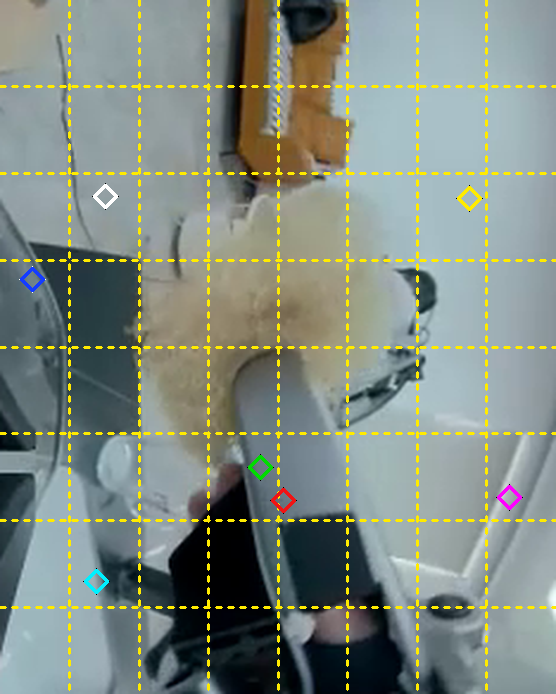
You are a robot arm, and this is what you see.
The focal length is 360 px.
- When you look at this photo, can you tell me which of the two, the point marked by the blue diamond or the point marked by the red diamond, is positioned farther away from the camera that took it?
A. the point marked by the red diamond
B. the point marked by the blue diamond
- B
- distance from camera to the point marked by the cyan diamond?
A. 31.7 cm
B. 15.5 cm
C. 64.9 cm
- A
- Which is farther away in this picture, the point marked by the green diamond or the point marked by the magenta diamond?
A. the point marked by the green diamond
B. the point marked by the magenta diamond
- B
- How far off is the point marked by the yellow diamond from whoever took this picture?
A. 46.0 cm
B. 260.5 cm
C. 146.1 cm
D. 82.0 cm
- B
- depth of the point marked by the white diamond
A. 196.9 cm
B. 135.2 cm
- B
